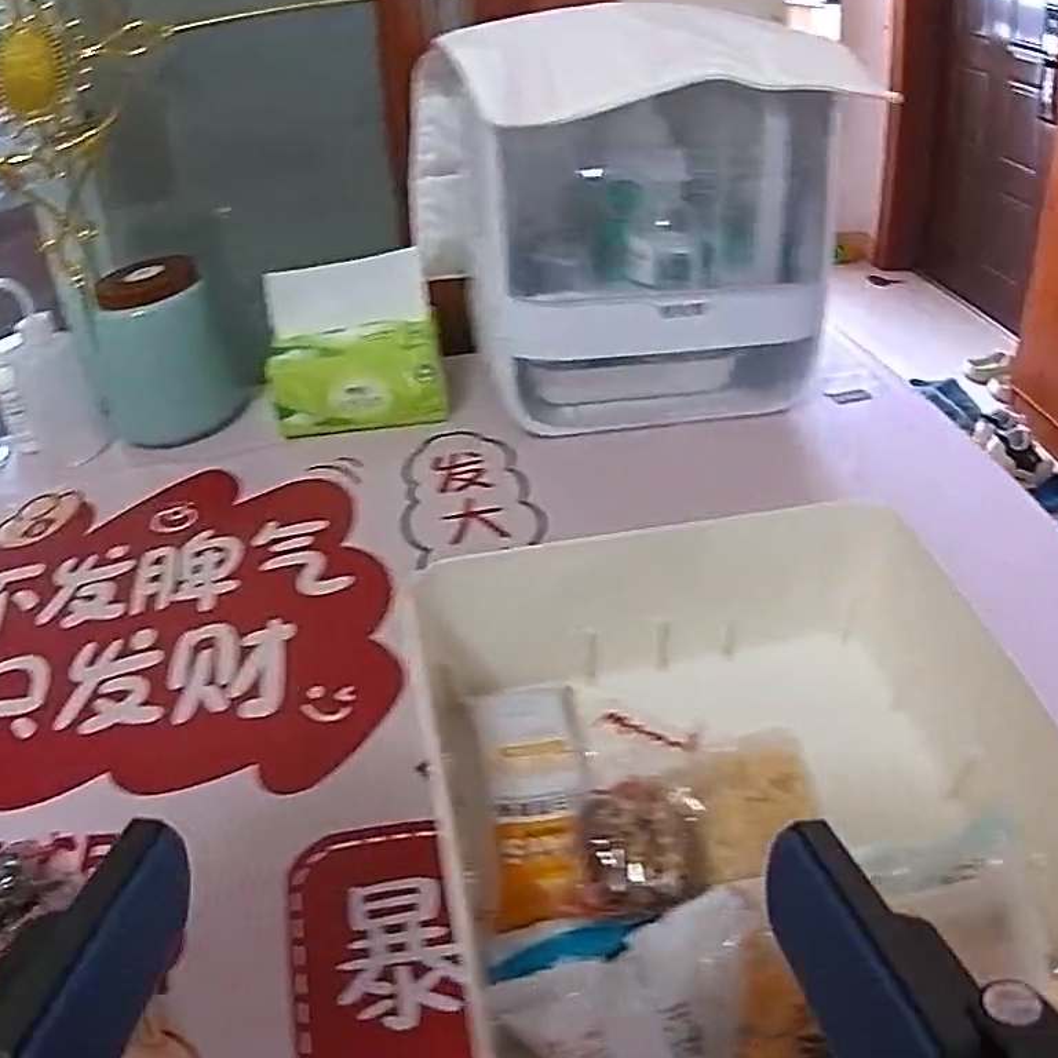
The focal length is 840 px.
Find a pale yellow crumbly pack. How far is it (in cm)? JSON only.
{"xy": [751, 781], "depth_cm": 33.3}
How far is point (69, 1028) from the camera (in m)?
0.074
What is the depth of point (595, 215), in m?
0.501
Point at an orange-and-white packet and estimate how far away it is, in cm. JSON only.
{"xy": [531, 809], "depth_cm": 33.9}
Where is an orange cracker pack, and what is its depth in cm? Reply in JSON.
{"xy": [806, 1057], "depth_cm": 20.1}
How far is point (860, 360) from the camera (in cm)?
68.3
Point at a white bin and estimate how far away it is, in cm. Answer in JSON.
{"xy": [893, 627], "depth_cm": 38.6}
